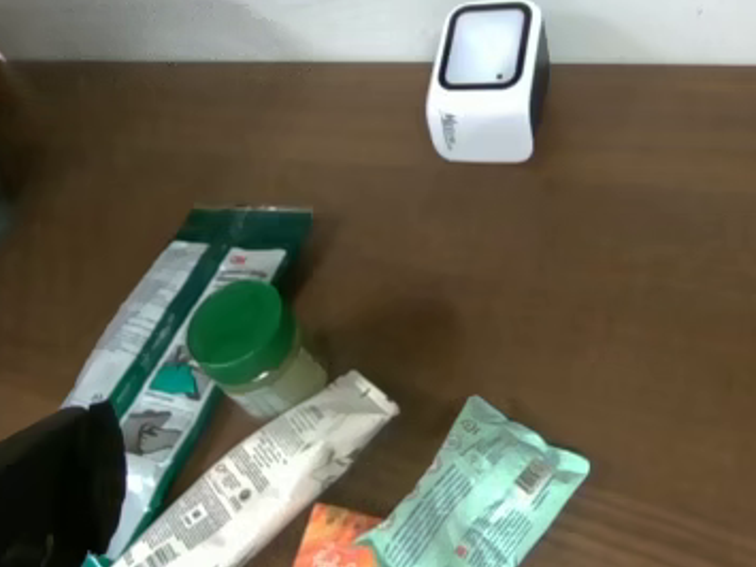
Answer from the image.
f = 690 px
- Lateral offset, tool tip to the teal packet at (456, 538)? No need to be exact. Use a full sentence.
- The side-to-side move that centers the gripper on the teal packet at (456, 538) is 6 mm to the right.
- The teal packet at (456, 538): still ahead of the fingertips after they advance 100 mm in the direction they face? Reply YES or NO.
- YES
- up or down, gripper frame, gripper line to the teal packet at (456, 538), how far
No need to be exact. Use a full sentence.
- In the gripper's frame, the teal packet at (456, 538) sits relative to its pointing line, up or down, at 242 mm down.
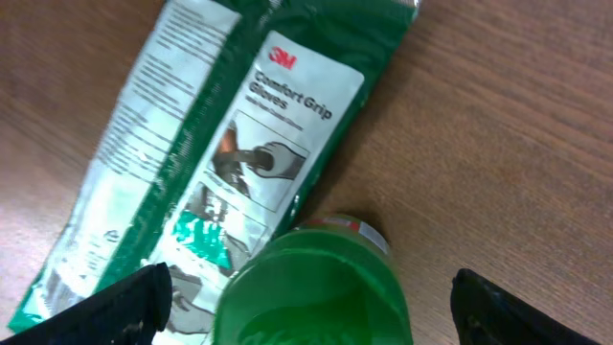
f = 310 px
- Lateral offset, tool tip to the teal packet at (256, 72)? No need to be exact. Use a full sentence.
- The side-to-side move that centers the gripper on the teal packet is 28 mm to the left.
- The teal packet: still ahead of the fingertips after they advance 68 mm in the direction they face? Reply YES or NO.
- YES
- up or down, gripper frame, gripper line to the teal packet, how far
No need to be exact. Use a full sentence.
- In the gripper's frame, the teal packet sits relative to its pointing line, up or down, at 49 mm up.
